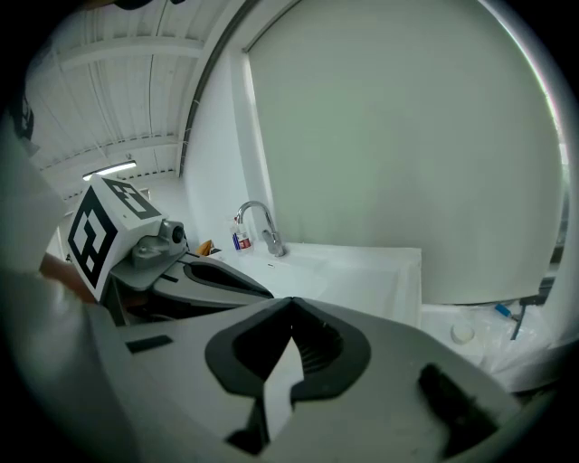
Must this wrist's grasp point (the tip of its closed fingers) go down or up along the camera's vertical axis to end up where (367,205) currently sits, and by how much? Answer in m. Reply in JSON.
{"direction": "up", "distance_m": 0.156}

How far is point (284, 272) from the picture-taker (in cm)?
49.4

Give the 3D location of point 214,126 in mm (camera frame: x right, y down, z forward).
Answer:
(-653, -898, 913)

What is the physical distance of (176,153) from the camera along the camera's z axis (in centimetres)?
211.8

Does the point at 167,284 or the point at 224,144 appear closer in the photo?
the point at 167,284

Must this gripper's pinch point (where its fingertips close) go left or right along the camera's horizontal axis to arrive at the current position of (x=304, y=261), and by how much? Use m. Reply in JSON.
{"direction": "right", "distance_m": 0.056}

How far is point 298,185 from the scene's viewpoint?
2.348 feet

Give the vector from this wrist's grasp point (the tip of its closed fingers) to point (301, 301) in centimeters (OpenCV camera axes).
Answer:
(1.5, 0.1, -0.9)

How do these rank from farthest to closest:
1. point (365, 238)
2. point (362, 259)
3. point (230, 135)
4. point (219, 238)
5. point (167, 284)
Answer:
1. point (219, 238)
2. point (230, 135)
3. point (365, 238)
4. point (362, 259)
5. point (167, 284)

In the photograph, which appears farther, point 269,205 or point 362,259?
point 269,205

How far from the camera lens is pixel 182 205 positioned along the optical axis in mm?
3068

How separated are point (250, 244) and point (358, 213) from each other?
1.980ft

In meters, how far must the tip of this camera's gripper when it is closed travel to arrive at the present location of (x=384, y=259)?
0.358

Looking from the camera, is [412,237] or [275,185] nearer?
[412,237]

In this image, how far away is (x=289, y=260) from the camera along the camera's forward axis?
531mm

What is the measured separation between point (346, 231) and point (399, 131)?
46.4 centimetres

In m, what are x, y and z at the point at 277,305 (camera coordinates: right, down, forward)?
(-0.010, 0.056, 0.094)

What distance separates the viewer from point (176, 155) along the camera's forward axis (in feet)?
7.220

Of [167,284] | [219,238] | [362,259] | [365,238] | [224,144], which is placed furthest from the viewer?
[219,238]

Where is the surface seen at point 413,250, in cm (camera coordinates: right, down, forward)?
(32.2, 5.1, 28.6)

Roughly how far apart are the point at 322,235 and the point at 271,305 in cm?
63.5

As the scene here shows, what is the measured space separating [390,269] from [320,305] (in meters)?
0.343

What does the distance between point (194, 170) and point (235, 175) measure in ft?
4.942

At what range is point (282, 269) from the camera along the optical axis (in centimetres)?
50.7

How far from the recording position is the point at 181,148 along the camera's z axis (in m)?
2.008

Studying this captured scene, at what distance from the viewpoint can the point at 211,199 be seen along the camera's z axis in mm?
1303

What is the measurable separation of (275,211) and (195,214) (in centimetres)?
207.1
